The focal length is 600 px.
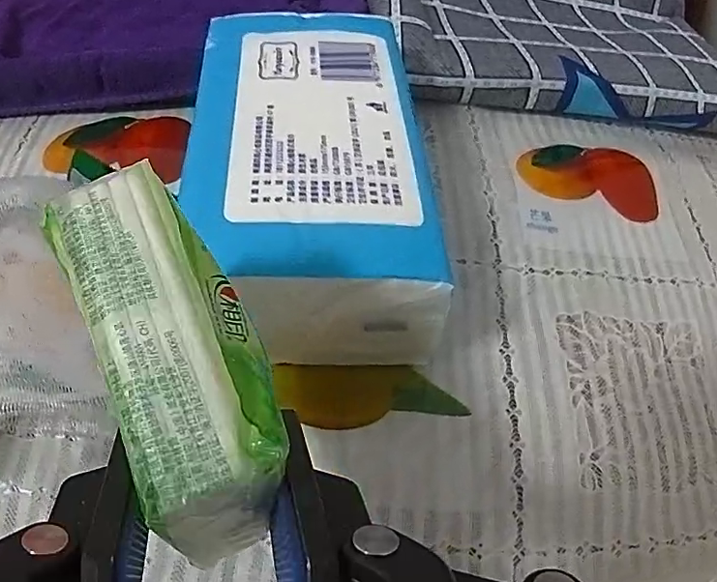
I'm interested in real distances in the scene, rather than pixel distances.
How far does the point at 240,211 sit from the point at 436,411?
9.9 cm

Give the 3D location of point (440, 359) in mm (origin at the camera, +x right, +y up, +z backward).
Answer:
(32, -26, -226)

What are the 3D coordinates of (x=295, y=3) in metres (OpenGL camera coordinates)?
(-0.035, 0.194, -0.369)

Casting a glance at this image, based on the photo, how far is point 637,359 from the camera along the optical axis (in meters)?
0.233

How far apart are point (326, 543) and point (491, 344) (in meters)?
0.163

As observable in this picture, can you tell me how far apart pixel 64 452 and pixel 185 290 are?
133mm

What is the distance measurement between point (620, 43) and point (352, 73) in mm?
225

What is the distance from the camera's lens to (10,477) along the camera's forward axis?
0.585ft

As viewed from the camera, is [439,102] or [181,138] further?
[439,102]

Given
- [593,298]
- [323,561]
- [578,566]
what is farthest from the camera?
[593,298]

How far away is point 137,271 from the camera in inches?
3.70

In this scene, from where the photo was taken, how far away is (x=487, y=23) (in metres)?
0.344

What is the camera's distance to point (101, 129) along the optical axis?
0.292 metres

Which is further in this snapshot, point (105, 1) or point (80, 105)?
point (105, 1)

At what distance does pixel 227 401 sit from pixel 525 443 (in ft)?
0.493

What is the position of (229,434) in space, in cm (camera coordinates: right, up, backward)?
(-1.8, -2.1, -8.5)

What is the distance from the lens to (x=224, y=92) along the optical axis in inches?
8.77

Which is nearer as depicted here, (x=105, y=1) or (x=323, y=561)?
(x=323, y=561)

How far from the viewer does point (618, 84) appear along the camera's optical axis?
12.06 inches

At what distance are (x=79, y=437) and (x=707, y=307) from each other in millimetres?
279

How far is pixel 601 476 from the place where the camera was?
201 millimetres

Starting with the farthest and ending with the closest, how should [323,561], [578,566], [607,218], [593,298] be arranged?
[607,218]
[593,298]
[578,566]
[323,561]

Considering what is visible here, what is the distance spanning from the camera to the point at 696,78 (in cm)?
32.0
